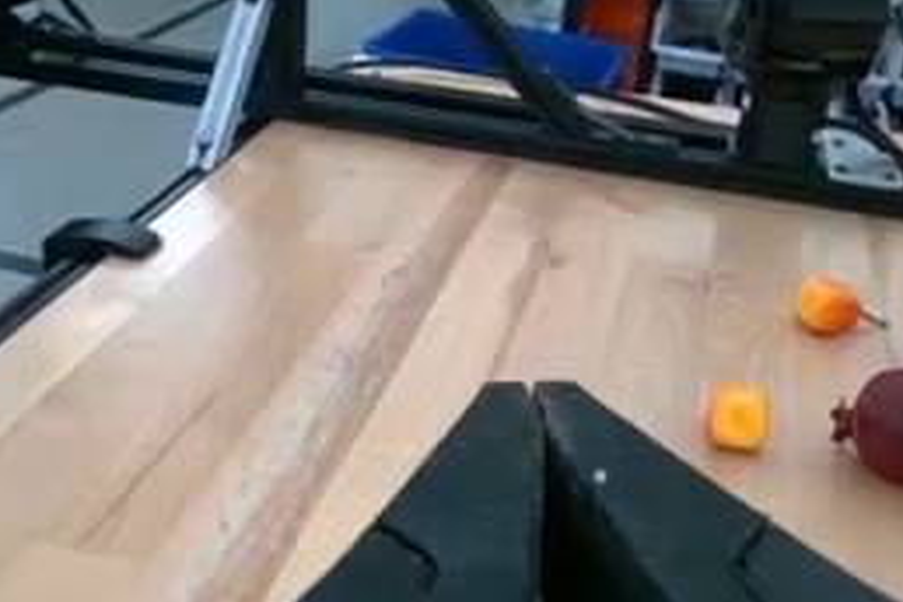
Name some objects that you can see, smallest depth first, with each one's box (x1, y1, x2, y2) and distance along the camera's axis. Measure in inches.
1. small orange pepper: [707, 385, 774, 452], 19.6 in
2. small orange pepper: [794, 276, 886, 336], 23.6 in

